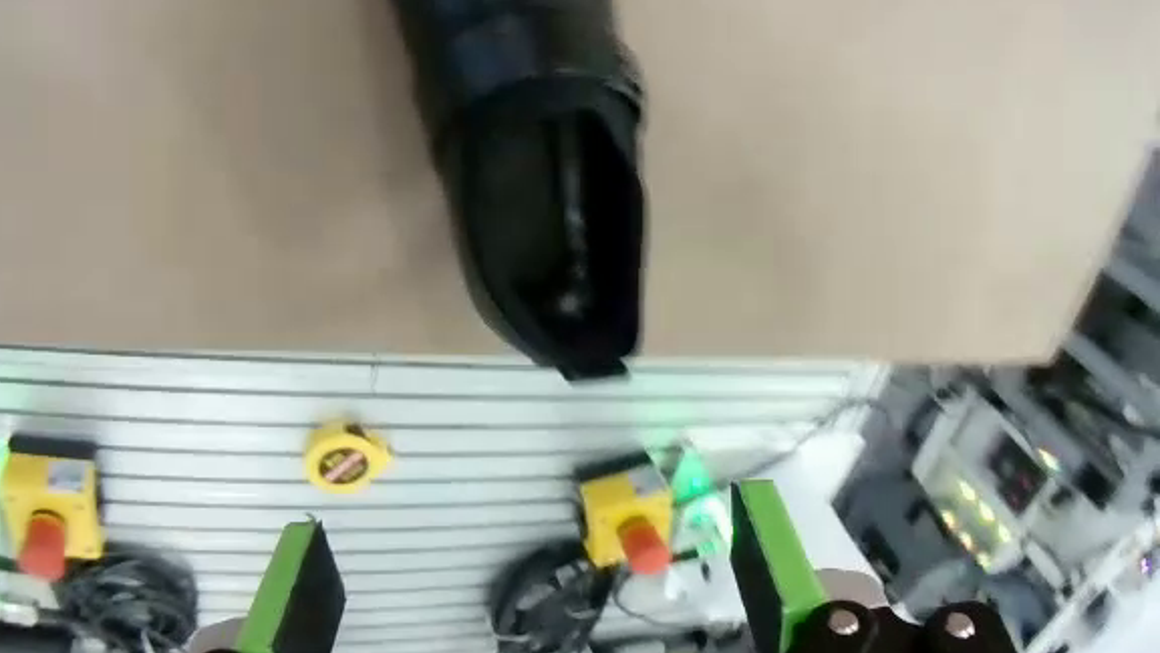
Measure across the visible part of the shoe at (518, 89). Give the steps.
Physical size ~ 7.3 cm
Endpoints: (419, 112), (633, 63)
Apparent size = sqrt((633 - 419)**2 + (112 - 63)**2) = 220 px
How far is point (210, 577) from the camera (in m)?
0.608
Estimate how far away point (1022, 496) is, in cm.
208.5
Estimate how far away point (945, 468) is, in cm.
239.8
